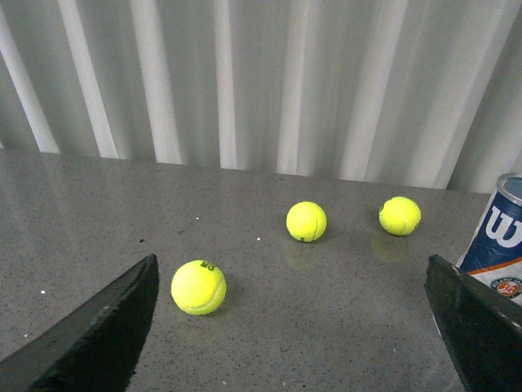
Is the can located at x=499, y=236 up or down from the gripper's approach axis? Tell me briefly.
It's down.
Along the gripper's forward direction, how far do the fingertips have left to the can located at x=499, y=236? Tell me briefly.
Estimated 6.7 inches.
